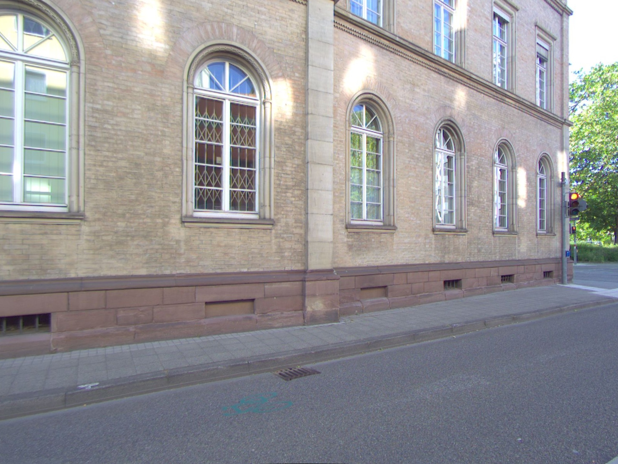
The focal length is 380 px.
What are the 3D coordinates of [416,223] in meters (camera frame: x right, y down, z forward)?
(2.64, -0.21, 9.37)

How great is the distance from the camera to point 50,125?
18.8 ft

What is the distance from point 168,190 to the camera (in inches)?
231

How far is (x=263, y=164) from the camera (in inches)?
260

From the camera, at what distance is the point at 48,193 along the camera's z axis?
5.76 metres

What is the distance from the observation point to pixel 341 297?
7.66m

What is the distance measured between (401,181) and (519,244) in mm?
6258

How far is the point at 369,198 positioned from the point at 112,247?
18.2 feet

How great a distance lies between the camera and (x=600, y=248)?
1224 inches

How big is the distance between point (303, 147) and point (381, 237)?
2833 millimetres

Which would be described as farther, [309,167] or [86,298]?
[309,167]

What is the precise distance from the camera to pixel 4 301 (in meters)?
4.84

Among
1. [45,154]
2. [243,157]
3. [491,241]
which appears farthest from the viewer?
[491,241]

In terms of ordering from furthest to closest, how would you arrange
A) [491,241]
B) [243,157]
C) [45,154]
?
[491,241] > [243,157] > [45,154]

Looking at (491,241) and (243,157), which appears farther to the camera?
(491,241)

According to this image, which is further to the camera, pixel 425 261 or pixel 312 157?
pixel 425 261

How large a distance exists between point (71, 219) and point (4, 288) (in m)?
1.12

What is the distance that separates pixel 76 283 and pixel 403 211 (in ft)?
22.0

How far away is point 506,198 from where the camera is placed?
40.8 feet

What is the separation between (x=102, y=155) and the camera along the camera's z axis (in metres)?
5.45

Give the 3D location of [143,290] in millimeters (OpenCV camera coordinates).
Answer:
(-2429, 826, 5594)

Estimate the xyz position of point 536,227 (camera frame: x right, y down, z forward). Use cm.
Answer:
(840, -14, 1403)

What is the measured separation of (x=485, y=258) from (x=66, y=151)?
418 inches
